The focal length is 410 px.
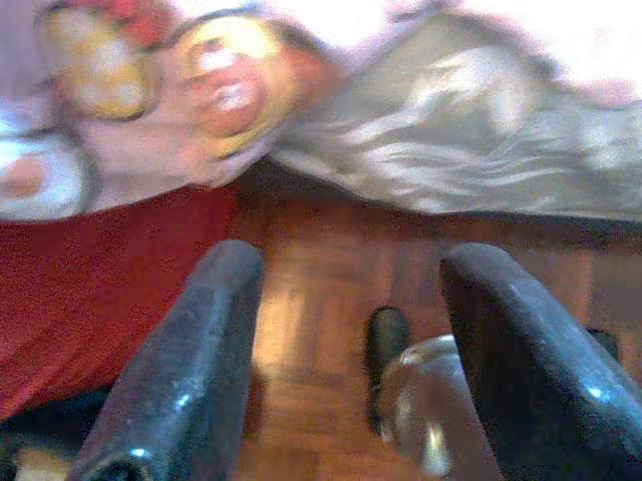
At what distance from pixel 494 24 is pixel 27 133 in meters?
0.315

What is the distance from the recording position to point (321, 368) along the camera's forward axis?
0.665 m

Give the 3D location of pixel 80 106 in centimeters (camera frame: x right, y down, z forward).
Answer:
(-16.6, -9.2, 27.8)

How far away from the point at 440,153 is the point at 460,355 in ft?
0.872

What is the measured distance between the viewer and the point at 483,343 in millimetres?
79

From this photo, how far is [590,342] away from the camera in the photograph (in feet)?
0.202

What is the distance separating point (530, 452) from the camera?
6.4 cm

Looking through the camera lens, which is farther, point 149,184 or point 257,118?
point 149,184

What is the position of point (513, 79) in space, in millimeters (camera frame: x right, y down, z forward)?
(121, -101, 252)

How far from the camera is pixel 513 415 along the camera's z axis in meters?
0.068

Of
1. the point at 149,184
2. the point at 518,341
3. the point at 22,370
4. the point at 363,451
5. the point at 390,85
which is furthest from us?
the point at 363,451

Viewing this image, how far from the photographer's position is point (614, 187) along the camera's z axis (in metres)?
0.356

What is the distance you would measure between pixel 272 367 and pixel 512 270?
0.639 metres

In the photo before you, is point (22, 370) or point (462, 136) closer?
point (462, 136)

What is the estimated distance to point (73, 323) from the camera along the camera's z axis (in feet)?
1.399

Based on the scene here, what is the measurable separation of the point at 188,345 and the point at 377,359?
1.973 ft

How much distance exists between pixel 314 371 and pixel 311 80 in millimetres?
522

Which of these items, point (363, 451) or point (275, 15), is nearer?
point (275, 15)

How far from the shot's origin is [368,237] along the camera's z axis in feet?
2.206

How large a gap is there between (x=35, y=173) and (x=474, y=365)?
323 mm

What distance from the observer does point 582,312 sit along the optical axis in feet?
2.117

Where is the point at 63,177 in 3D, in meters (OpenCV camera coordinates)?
(-0.195, -0.047, 0.306)

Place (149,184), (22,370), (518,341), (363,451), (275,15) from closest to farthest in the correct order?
(518,341)
(275,15)
(149,184)
(22,370)
(363,451)
